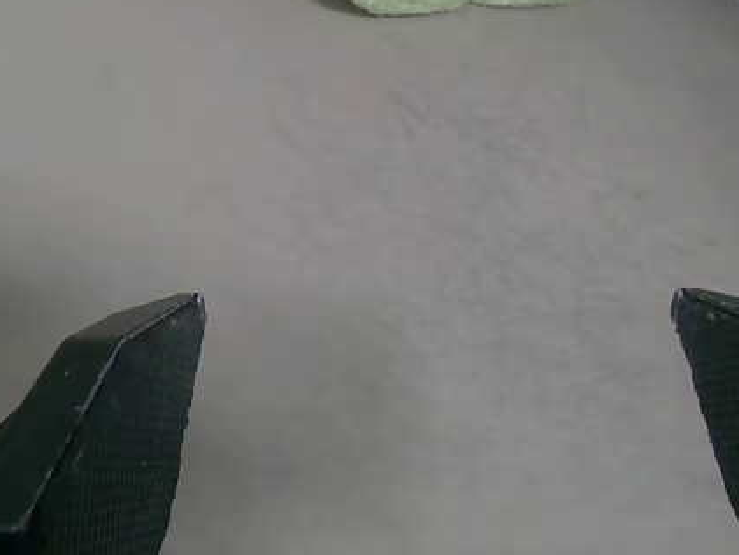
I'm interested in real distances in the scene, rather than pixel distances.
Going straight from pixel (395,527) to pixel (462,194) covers 4.6 inches.
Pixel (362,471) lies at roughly 6.8 inches from the camera.
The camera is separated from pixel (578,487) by 7.6 inches.
